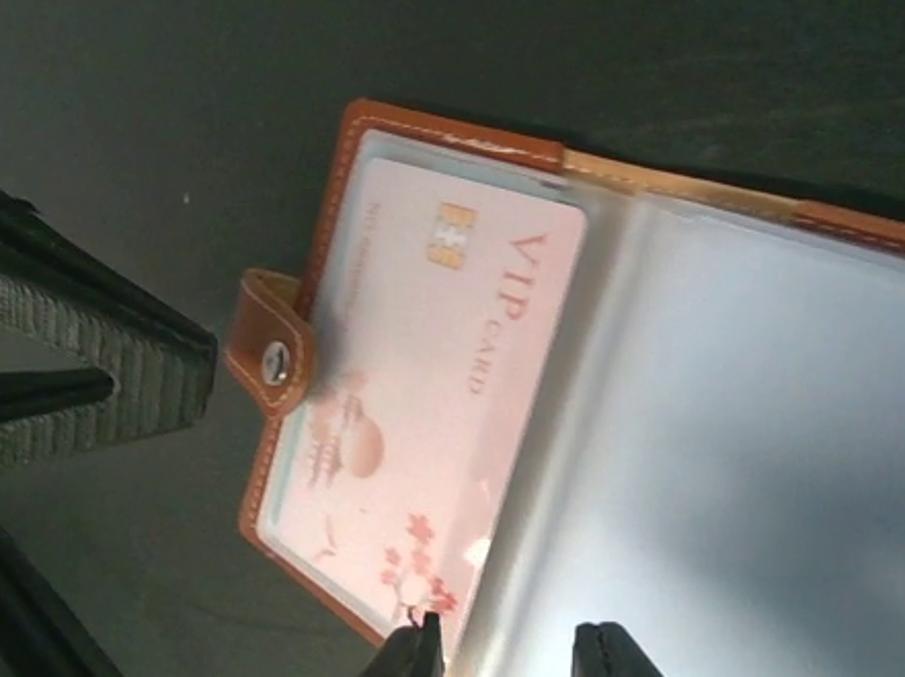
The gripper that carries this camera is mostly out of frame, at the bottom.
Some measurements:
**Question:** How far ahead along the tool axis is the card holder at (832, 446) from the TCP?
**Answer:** 24 mm

